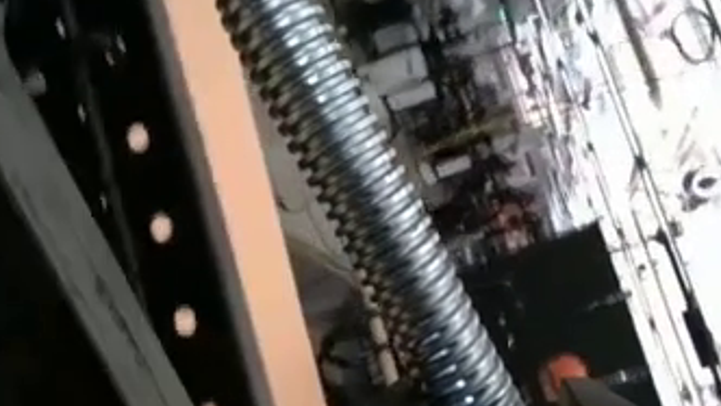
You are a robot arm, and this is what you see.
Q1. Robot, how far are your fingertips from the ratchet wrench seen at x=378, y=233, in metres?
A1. Around 0.033 m

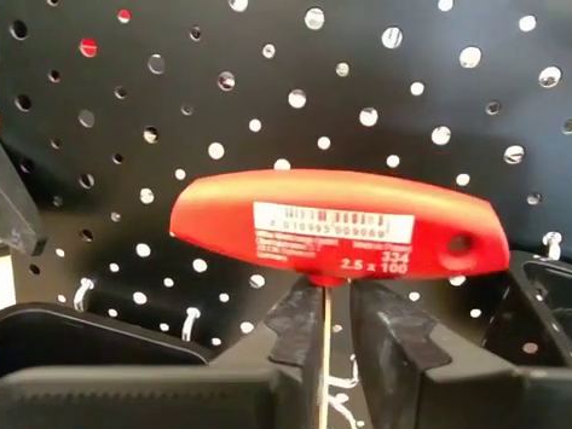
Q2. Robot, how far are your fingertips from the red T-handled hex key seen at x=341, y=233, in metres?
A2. Around 0.023 m

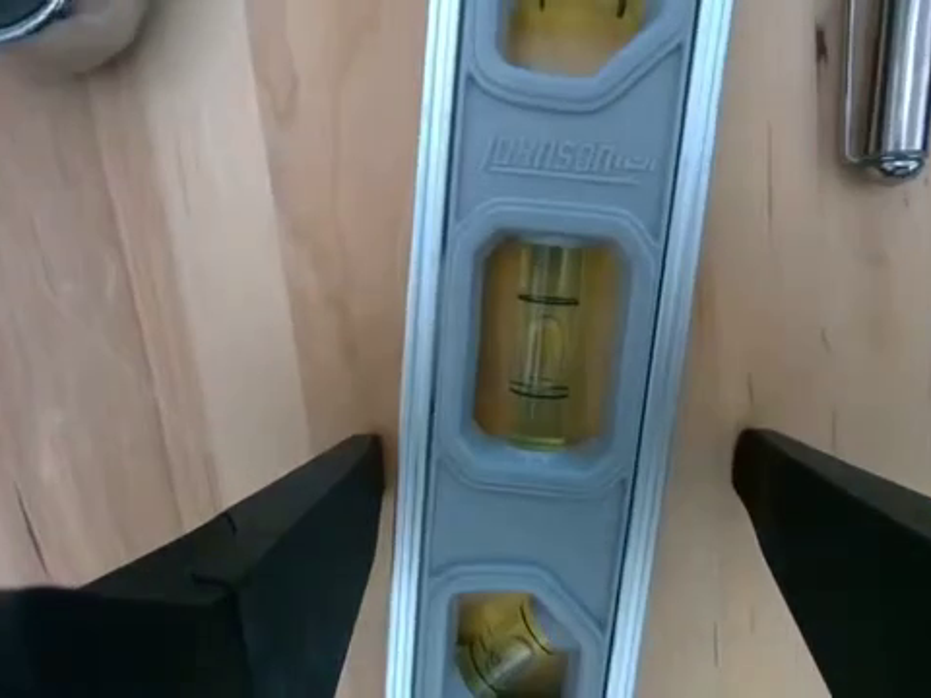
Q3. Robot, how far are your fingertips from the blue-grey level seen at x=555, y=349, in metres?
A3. Around 0.030 m

